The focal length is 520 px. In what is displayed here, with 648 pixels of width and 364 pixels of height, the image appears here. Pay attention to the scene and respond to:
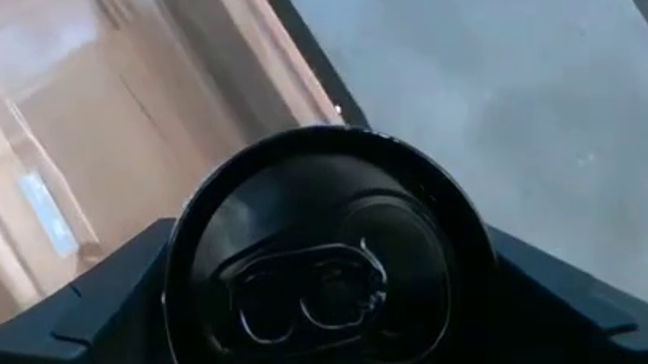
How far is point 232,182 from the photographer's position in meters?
0.09

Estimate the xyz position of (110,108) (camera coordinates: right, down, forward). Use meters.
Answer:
(-0.100, -0.034, 0.231)

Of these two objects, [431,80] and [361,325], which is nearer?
[361,325]

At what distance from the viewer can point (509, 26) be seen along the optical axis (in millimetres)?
1399

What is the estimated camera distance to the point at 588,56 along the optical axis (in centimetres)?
147.0

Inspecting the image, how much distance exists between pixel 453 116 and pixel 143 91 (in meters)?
1.16

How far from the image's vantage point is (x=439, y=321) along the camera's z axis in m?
0.09

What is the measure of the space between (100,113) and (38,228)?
5.8cm

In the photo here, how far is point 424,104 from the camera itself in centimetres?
129.7

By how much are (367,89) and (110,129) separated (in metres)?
1.06

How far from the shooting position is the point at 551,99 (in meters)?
1.42

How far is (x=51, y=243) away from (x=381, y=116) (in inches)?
42.66

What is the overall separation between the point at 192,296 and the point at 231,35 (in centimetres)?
18.1

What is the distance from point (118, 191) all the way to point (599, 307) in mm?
205

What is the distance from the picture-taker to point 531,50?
1.41 meters

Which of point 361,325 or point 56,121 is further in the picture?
point 56,121

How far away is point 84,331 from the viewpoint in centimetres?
6.0

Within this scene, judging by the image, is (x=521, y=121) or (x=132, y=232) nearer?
(x=132, y=232)

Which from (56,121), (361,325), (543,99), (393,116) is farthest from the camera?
(543,99)

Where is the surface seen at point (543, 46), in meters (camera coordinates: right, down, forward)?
(0.584, -0.364, 1.427)

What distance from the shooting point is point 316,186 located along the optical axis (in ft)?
0.29

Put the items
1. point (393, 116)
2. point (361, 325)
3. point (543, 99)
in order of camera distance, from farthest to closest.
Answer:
point (543, 99)
point (393, 116)
point (361, 325)

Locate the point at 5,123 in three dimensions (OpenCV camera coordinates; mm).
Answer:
(-144, -26, 217)
